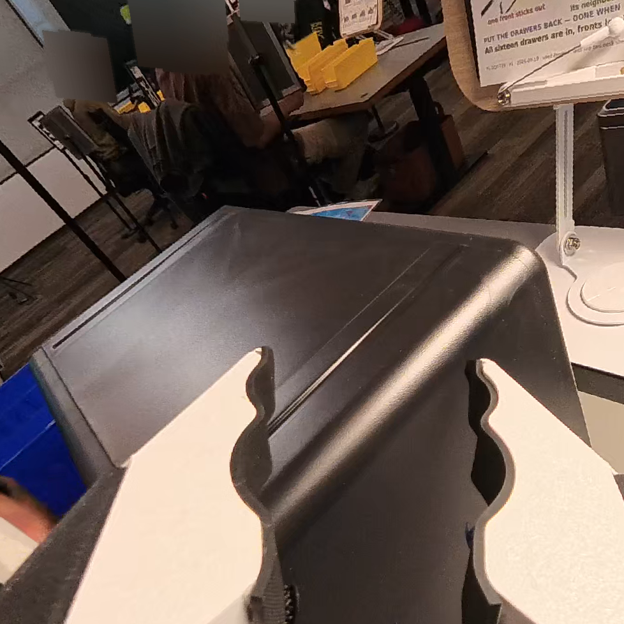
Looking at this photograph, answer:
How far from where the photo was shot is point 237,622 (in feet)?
0.208

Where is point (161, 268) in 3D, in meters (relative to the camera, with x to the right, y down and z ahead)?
(-0.087, -0.020, 0.336)

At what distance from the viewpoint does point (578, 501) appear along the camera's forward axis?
0.254 ft

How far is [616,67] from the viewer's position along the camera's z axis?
1.179ft

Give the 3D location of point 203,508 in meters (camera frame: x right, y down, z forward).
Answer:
(-0.017, 0.033, 0.082)

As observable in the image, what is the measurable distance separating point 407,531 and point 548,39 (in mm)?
386

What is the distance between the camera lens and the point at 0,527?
0.719 ft

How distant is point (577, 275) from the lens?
1.494 ft

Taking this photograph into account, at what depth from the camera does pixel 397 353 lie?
0.524 ft

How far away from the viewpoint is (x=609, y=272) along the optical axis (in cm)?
43.4

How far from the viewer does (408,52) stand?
8.637 ft

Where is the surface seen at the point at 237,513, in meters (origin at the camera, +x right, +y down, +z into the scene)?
(-0.012, 0.033, 0.080)

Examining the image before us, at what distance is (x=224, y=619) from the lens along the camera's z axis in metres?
0.063
